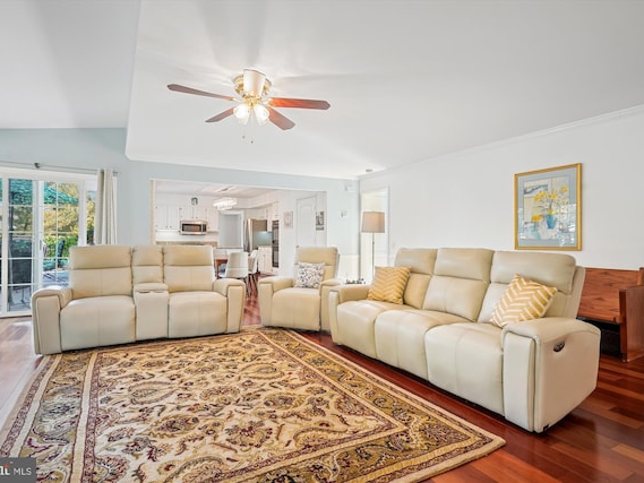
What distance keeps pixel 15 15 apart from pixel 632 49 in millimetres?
4414

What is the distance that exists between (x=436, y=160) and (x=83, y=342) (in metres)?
5.10

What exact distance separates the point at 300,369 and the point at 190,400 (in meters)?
0.92

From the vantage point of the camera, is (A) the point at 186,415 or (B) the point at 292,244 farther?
(B) the point at 292,244

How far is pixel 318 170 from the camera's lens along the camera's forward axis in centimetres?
665

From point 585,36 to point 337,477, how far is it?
316 centimetres

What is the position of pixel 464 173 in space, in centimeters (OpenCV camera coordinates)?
(204, -97, 517)

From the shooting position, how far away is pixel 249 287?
24.6 feet

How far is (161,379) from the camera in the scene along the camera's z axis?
2.79 m

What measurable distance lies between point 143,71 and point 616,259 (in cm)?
479

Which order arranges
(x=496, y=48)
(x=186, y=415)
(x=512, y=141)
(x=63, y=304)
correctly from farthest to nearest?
(x=512, y=141), (x=63, y=304), (x=496, y=48), (x=186, y=415)

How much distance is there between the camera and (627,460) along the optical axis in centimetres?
179

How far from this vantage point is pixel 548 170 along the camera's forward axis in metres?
4.16

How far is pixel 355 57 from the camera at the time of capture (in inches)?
112

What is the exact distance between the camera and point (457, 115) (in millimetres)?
3976

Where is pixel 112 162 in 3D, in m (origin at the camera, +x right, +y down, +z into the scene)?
(-3.17, -1.20, 5.45)

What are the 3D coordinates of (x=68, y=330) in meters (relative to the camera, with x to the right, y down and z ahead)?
(-2.42, 0.85, 3.43)

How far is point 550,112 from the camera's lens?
12.2ft

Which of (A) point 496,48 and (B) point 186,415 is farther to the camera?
(A) point 496,48

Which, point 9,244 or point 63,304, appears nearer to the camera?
point 63,304

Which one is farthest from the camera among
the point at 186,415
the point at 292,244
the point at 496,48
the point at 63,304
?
the point at 292,244

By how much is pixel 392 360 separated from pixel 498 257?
1.22 metres

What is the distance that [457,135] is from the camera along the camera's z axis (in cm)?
456
